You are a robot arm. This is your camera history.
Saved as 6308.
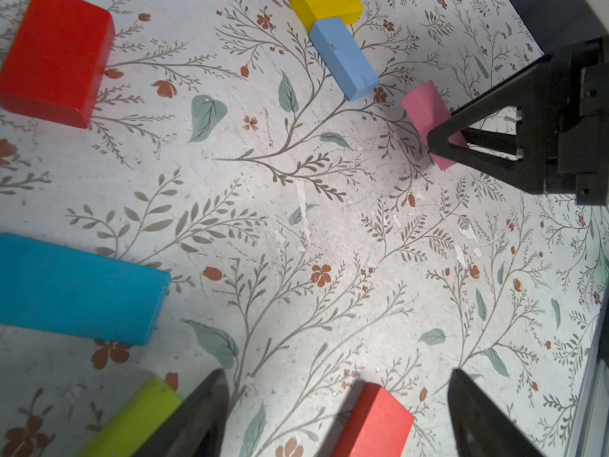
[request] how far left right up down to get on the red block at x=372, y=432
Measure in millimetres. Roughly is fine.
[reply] Shift 18 millimeters to the right and 73 millimeters down.
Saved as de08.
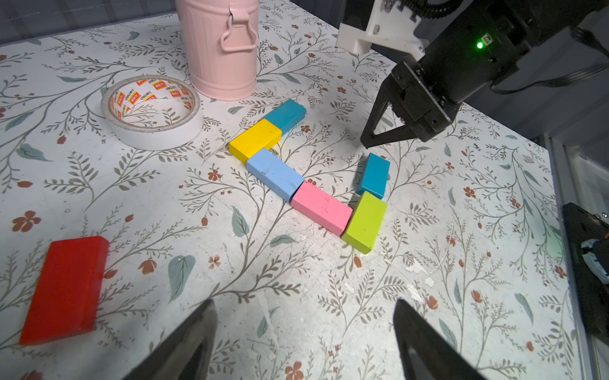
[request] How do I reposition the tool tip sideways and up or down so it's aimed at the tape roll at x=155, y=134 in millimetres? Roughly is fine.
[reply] 149 millimeters to the left and 38 millimeters up to line up with the tape roll at x=155, y=134.
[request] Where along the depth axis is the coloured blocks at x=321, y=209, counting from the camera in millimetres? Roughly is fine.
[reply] 220 millimeters from the camera.
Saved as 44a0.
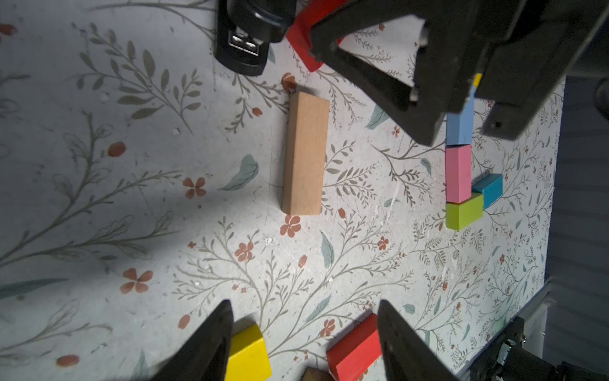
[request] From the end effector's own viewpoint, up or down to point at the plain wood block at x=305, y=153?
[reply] In the picture, up.
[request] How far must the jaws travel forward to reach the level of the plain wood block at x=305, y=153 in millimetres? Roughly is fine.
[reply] I'd say 73 millimeters.
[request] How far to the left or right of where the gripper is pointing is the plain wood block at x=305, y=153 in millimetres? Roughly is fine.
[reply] That's 1 millimeter to the right.
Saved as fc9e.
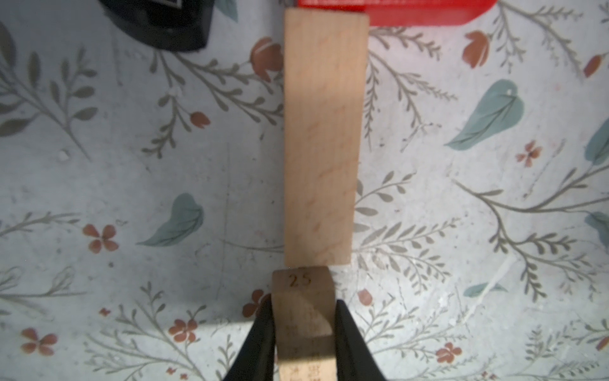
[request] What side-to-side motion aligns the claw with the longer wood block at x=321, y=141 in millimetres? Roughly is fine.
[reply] For the longer wood block at x=321, y=141: 5 millimeters to the right.
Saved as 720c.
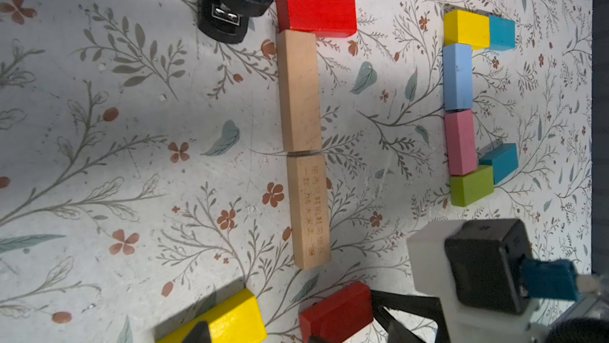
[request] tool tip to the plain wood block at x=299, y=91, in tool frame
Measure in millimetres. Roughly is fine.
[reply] 1 millimeter to the right, 38 millimeters up and 140 millimeters forward, gripper frame.
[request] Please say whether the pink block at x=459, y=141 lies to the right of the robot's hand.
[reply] yes
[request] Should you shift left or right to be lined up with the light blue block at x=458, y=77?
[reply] Right, no doubt.
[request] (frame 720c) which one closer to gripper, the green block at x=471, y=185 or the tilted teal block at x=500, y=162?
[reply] The green block.
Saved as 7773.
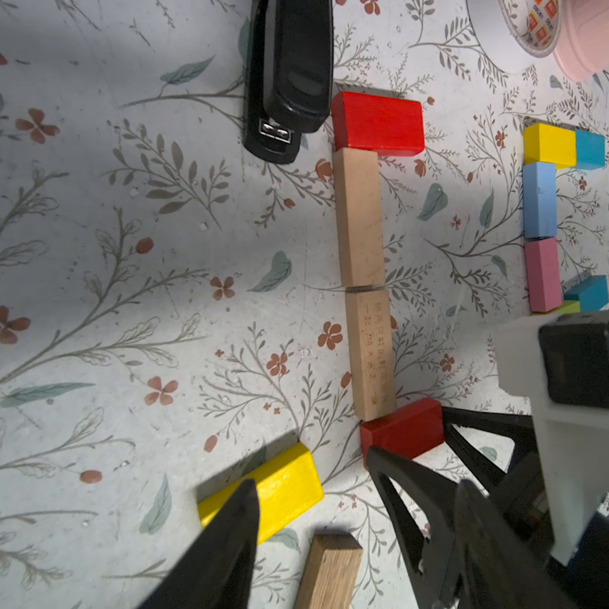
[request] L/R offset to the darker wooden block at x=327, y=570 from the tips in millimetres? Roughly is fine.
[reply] It comes to 16 millimeters to the left.
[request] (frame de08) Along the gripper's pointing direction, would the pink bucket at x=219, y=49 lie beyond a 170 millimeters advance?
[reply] yes
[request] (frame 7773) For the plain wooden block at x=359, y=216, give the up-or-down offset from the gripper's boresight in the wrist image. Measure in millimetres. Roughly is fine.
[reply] Should be 40 millimeters up.
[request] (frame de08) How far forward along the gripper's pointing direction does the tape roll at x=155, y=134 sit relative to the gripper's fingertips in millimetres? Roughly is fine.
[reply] It's 151 millimeters.
